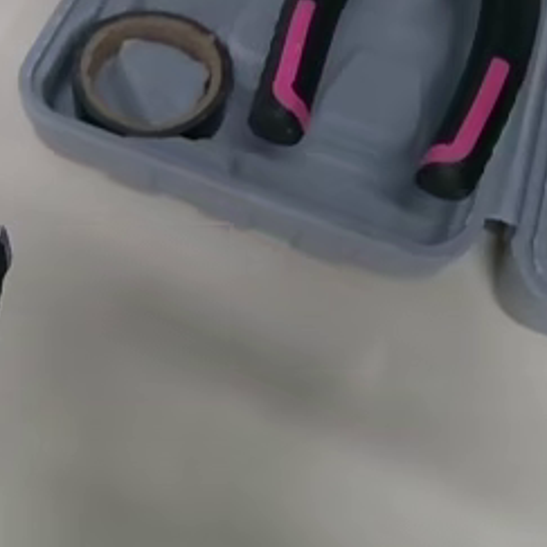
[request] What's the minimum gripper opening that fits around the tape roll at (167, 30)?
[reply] The tape roll at (167, 30): about 4.2 centimetres.
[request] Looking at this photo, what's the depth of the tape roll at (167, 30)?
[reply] Estimated at 24.3 centimetres.
